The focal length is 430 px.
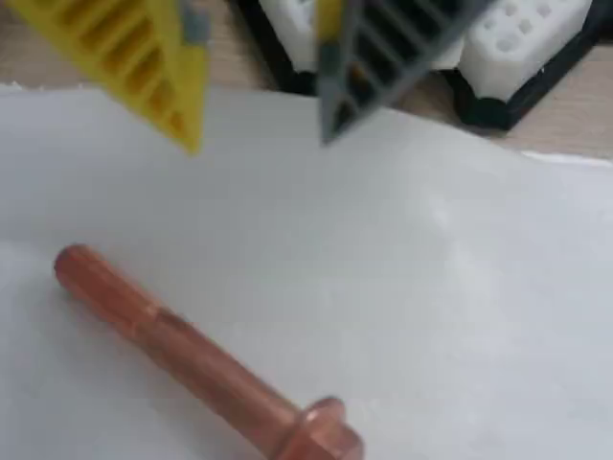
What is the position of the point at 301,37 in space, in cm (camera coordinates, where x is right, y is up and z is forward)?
(0.2, 6.4, 15.0)

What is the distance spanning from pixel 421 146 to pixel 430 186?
13 millimetres

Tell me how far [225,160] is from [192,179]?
0.01 m

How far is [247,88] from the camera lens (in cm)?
16.9

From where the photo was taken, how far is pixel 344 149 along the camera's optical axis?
13.9 cm

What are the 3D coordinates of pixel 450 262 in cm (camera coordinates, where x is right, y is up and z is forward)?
(4.5, -1.1, 12.8)

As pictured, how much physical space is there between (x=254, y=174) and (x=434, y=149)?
0.06 meters

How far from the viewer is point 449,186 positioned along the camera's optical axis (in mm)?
134

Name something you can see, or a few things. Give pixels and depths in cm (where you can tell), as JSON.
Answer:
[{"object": "white sheet", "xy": [460, 288], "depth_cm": 12.5}, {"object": "copper bolt", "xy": [192, 359]}]

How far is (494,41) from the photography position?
0.487ft

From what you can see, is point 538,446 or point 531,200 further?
point 531,200

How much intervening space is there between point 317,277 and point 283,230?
18mm

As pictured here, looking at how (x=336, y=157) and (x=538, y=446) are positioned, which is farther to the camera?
(x=336, y=157)

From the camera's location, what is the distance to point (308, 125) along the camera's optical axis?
0.14 m

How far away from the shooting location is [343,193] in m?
0.14

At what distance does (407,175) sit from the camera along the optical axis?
136 millimetres

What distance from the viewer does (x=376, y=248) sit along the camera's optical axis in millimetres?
130
